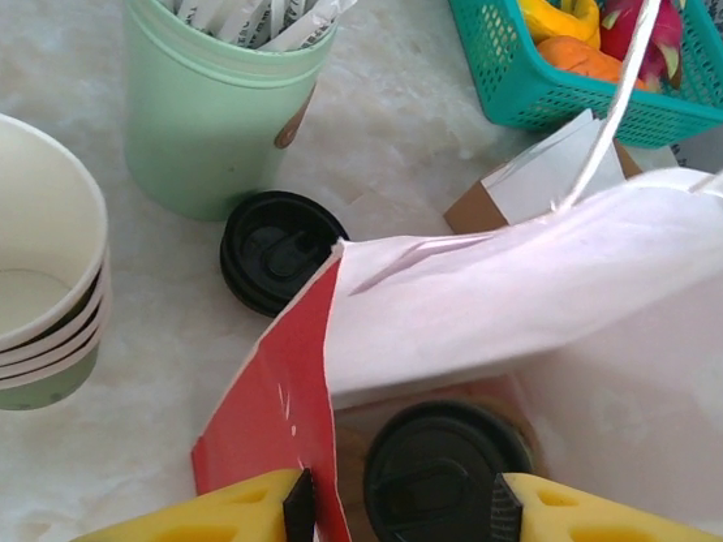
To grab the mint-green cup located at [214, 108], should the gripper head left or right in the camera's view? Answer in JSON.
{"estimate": "left"}
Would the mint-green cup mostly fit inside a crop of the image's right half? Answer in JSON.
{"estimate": "no"}
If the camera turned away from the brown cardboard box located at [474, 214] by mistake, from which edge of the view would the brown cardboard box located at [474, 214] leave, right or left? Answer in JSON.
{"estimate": "right"}
